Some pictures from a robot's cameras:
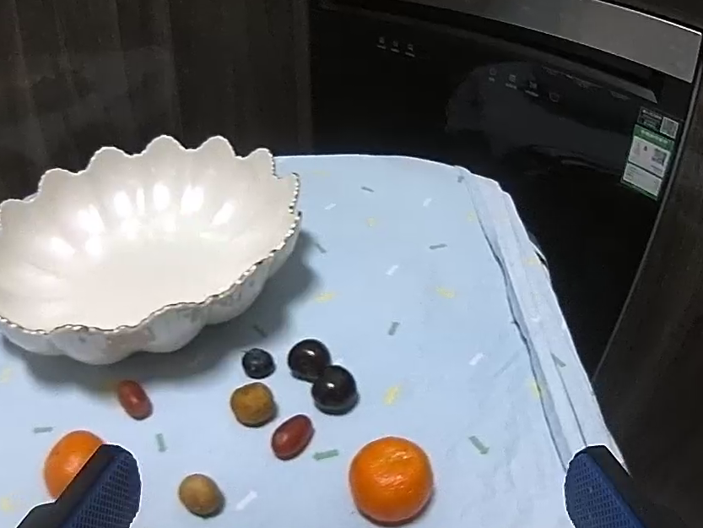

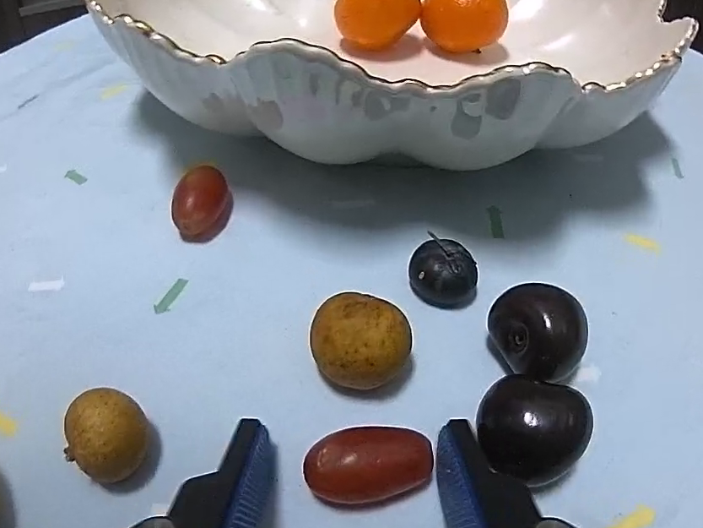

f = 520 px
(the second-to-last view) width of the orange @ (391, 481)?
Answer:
4.4 cm
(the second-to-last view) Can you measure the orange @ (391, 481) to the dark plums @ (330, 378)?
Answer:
8.4 cm
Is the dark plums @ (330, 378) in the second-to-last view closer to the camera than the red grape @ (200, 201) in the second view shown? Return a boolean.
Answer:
false
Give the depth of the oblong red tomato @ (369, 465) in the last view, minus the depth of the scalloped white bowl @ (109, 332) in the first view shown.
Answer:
-17.6 cm
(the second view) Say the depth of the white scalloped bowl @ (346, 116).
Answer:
14.2 cm
